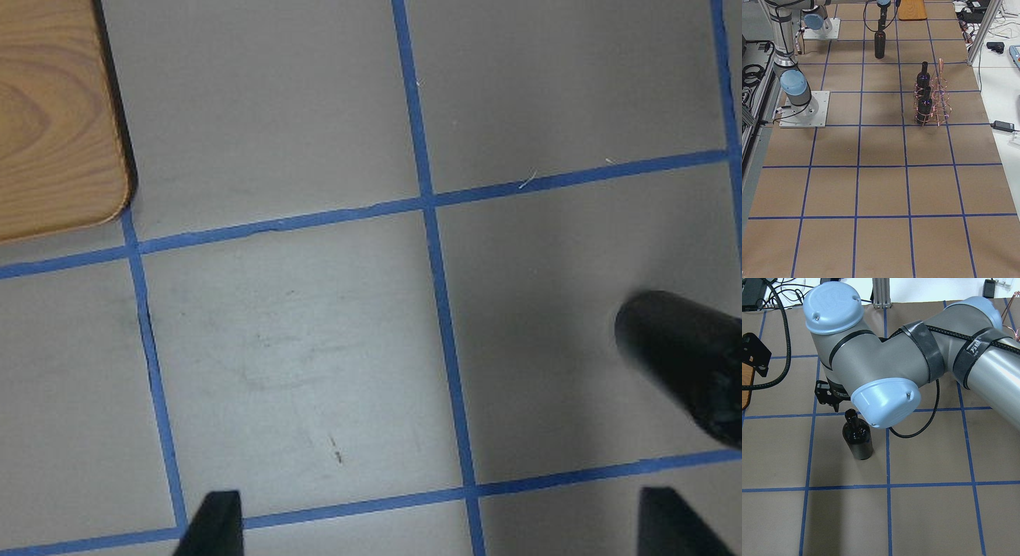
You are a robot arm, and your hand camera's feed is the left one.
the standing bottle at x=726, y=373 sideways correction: 17 centimeters right.
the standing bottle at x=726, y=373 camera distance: 36 centimeters.
